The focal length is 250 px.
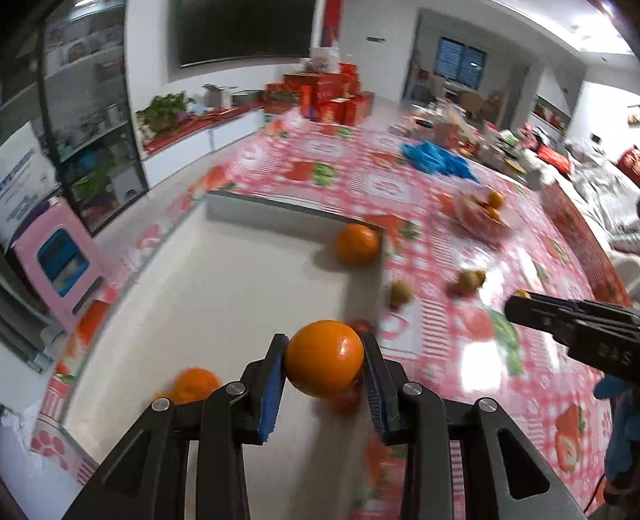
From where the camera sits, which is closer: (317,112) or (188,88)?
(188,88)

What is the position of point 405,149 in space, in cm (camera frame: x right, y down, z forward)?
(20.1, -26.5, 53.5)

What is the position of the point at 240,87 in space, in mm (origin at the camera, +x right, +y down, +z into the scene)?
(-702, -1539, 1789)

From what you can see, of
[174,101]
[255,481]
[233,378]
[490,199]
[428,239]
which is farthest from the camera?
[174,101]

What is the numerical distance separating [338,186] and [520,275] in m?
0.311

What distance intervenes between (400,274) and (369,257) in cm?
4.4

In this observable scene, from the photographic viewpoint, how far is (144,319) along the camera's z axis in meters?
0.189

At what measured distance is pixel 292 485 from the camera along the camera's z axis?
0.385 feet

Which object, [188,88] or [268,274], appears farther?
[188,88]

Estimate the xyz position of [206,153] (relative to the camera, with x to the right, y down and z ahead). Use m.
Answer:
(-0.798, -0.760, 1.553)

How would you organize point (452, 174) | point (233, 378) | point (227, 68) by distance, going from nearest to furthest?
1. point (233, 378)
2. point (452, 174)
3. point (227, 68)

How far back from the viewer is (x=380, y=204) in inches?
13.98

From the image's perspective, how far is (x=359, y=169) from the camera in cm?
43.4

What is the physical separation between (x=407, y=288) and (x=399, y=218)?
14.4 cm

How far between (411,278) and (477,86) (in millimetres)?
6741

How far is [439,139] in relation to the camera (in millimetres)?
977

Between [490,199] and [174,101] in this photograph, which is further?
[174,101]

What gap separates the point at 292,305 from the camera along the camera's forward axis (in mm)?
221

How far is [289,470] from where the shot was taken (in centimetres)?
12.6

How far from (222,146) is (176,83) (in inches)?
24.90

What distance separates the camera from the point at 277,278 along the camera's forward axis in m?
0.241

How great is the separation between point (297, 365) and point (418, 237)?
0.267m

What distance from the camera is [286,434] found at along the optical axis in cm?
14.4
